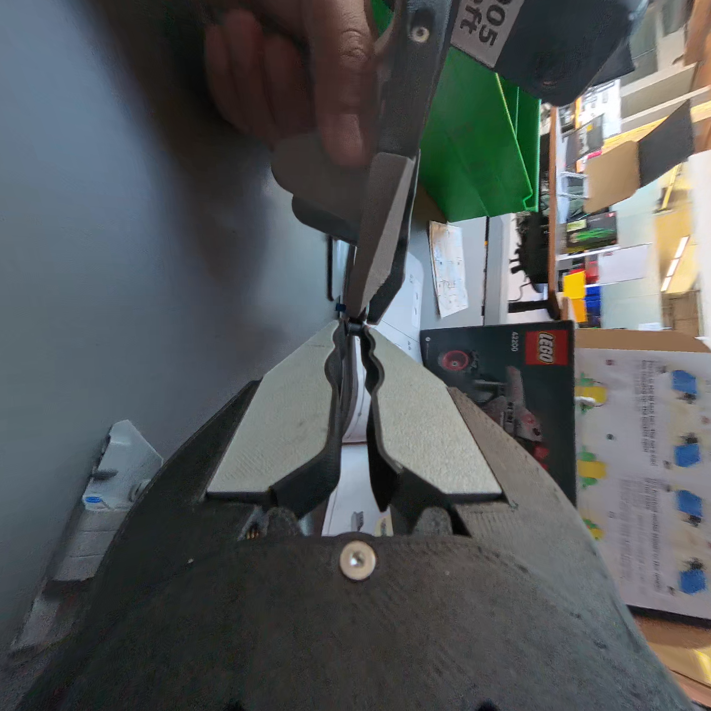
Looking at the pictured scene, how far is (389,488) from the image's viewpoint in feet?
0.236

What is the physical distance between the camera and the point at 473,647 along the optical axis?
0.135 feet

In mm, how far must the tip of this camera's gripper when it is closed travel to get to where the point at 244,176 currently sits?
111

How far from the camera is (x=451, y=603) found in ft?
0.148

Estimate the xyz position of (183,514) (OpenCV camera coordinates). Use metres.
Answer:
(-0.035, 0.032, 0.060)

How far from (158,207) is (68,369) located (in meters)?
0.080

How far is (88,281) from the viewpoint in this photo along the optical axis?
0.119 m

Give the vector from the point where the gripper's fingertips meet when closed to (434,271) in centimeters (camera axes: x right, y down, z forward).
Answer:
(9.6, -8.9, 21.1)

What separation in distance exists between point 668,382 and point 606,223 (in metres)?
1.907

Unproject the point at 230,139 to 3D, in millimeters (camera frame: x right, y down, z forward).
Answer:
(-70, -120, 166)

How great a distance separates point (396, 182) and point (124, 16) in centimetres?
14.2

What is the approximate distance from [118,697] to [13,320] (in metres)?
0.124

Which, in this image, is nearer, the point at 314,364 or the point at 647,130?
the point at 314,364

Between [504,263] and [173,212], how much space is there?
65.0cm

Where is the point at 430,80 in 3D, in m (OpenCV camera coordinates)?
(0.026, -0.094, 0.102)

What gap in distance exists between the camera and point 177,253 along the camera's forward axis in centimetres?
14.4

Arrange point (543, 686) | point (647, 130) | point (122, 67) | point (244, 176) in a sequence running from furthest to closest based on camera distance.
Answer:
point (647, 130) > point (244, 176) > point (122, 67) > point (543, 686)

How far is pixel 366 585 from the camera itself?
0.155ft

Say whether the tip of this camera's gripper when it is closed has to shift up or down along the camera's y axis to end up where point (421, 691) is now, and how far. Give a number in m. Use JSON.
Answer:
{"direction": "down", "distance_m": 0.056}

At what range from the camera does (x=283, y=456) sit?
0.236ft

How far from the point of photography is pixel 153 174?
0.137 meters

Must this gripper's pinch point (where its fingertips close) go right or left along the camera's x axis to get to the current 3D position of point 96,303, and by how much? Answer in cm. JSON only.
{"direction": "left", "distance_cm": 10.4}

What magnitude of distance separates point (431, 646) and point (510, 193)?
15.31 inches

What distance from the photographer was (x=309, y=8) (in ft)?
0.354

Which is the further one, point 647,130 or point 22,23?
point 647,130

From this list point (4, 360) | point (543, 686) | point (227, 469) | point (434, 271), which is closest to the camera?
point (543, 686)

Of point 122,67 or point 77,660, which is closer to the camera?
point 77,660
